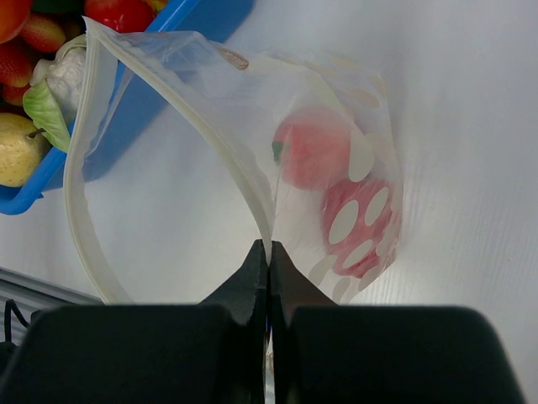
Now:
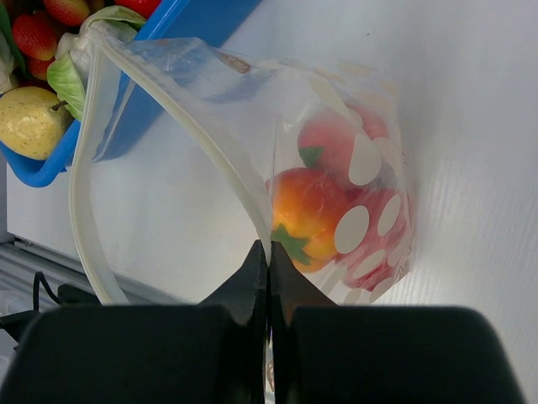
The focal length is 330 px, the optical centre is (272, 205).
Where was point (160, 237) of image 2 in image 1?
[141, 259]
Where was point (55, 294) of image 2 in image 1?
[29, 321]
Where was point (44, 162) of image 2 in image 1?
[19, 189]
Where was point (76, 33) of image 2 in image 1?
[52, 59]
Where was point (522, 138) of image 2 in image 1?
[482, 157]
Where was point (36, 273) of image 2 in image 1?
[7, 301]
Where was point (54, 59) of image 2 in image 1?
[29, 86]
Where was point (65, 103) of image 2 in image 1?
[43, 131]
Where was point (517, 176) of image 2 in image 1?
[479, 192]
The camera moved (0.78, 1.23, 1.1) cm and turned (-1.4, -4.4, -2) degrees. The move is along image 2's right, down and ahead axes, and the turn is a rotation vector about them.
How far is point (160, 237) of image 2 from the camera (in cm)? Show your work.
In image 1: (141, 259)
Lens distortion: small
With the camera's turn undone = (141, 259) rotated by (1.4, 4.4, 2) degrees = (168, 245)
Shift in x = 168 - 160 = 8 px, too small to triangulate
Depth by eye ~ 46.2 cm
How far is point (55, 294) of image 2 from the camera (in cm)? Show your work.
In image 1: (29, 321)
Lens distortion: small
With the camera's turn undone = (29, 321) rotated by (1.4, 4.4, 2) degrees = (64, 299)
Shift in x = 64 - 55 = 9 px, too small to triangulate
Depth by eye ~ 57.0 cm
